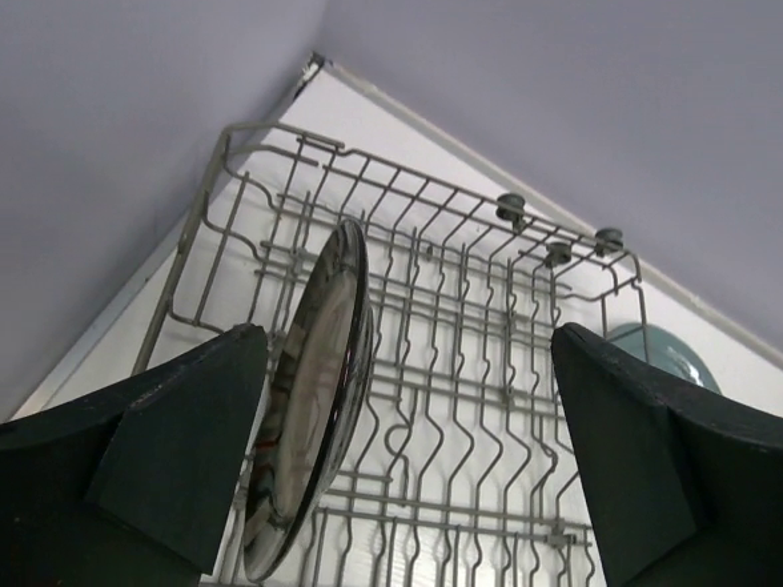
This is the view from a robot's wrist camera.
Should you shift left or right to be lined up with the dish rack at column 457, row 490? right
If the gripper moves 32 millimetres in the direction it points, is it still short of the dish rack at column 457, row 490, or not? yes
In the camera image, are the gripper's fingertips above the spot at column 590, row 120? no
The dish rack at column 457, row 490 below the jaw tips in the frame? yes
